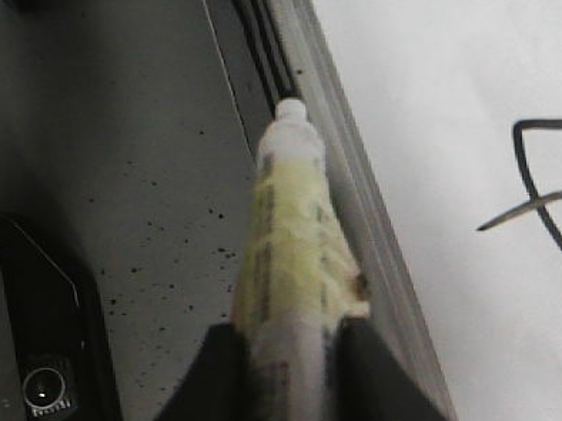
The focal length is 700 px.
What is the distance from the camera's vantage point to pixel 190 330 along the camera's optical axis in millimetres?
1071

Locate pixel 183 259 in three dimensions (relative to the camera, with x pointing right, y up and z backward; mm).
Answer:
(-153, -76, -1101)

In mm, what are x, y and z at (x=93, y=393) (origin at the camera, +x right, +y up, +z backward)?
(-247, -240, -936)

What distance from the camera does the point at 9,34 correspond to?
1.174m

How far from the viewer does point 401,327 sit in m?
0.263

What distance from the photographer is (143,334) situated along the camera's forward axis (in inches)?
41.84

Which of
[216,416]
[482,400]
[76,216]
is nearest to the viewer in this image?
[216,416]

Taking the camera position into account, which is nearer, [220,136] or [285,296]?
[285,296]

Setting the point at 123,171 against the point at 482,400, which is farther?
the point at 123,171

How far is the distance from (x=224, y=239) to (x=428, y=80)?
878mm

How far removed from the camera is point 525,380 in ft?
0.769

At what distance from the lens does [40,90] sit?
45.48 inches

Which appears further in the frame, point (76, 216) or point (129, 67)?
point (129, 67)

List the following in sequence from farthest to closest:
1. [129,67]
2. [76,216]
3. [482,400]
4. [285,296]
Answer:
[129,67] > [76,216] > [482,400] > [285,296]

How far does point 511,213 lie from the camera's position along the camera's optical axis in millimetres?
235

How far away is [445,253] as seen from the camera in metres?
0.252

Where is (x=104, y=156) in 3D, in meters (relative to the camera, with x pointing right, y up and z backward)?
(-0.286, 0.088, -1.136)

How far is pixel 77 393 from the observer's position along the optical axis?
89.8 cm

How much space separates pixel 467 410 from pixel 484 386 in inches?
0.46

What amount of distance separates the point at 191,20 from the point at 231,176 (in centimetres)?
29.1

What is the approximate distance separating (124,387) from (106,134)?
40.1cm

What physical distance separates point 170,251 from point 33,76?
0.375 meters
